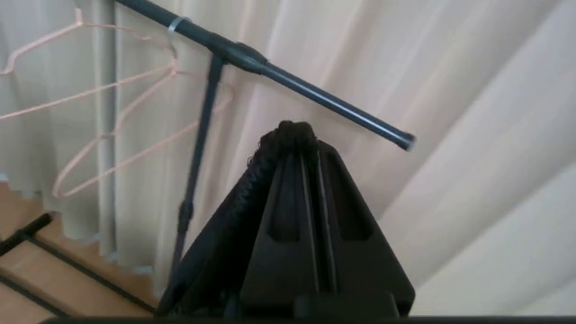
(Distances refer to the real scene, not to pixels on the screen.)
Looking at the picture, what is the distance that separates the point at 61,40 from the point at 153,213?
0.610 metres

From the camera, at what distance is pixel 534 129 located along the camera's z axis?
0.462 meters

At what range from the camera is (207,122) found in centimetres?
49.9

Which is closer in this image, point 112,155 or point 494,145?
point 494,145

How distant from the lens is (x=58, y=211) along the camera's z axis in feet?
4.385

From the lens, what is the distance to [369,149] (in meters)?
0.598

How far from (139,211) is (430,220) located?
0.946 meters

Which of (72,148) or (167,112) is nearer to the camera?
(167,112)

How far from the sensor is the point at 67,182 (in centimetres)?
107.7

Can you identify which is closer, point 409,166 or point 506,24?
point 506,24

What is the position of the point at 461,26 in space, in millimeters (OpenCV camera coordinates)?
(271, -211, 450)

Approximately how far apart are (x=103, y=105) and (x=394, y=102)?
2.500 feet

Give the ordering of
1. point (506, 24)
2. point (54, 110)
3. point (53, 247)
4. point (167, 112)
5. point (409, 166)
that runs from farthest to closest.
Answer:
point (53, 247) → point (54, 110) → point (167, 112) → point (409, 166) → point (506, 24)

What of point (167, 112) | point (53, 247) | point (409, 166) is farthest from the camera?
point (53, 247)

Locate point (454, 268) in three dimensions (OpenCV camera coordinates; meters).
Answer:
(0.373, 0.237, 0.646)

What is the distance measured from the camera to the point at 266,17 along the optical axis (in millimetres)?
538

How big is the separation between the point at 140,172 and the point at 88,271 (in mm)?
639

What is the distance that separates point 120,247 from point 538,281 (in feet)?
4.335

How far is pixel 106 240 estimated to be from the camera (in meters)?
1.210

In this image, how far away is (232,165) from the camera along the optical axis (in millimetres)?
744

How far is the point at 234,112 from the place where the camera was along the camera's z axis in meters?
0.689

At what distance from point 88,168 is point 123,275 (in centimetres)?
51.7

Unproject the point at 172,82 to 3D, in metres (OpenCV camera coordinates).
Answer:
(-0.264, -0.184, 0.672)
